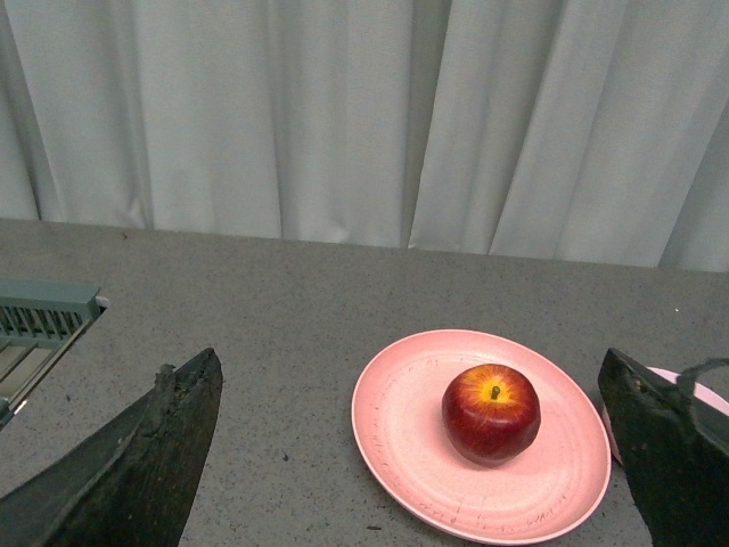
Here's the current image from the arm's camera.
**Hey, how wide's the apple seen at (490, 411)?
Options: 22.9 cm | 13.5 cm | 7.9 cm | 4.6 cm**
7.9 cm

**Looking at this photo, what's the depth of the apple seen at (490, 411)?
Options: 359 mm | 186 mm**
359 mm

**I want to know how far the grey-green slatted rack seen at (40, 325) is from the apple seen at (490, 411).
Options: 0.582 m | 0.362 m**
0.582 m

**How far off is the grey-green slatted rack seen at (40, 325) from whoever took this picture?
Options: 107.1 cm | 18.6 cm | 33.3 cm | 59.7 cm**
59.7 cm

